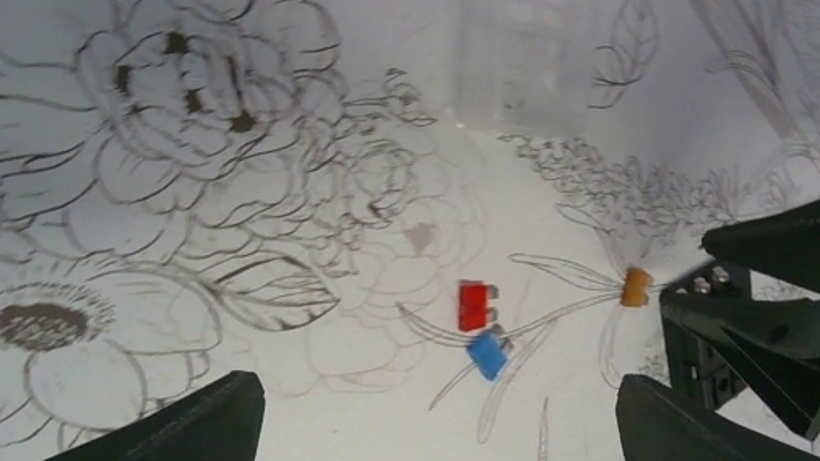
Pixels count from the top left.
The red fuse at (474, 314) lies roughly 0.12 m from the fingertips.
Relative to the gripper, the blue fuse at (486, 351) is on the right.
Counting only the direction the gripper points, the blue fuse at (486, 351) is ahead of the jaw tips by 0.08 m.
